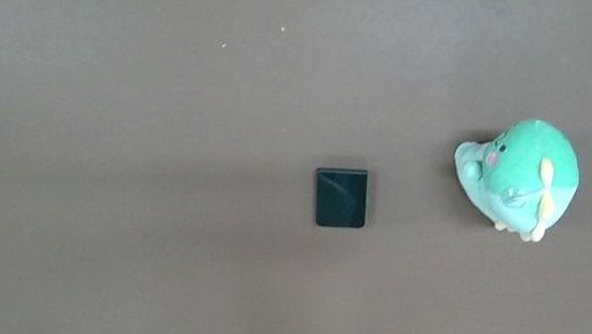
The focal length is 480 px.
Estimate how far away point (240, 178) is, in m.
0.695
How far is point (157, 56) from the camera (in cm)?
65.6
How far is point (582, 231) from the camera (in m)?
0.702
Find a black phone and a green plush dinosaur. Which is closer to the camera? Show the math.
Black phone: pixel (342, 200), depth ~ 68.3 cm
Green plush dinosaur: pixel (521, 178), depth ~ 50.9 cm
Compare the depths: 50.9 < 68.3
Closer: green plush dinosaur
